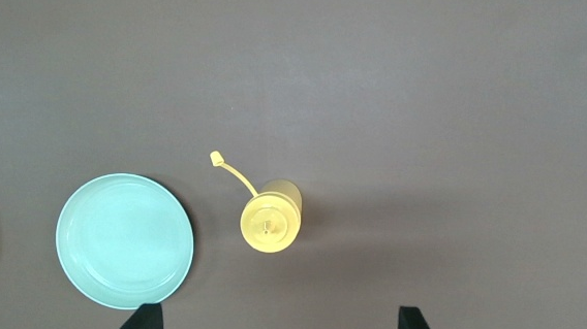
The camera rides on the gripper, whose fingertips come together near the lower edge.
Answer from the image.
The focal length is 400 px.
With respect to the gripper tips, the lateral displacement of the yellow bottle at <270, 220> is 28 millimetres to the left.
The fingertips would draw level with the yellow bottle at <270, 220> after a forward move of 246 millimetres.
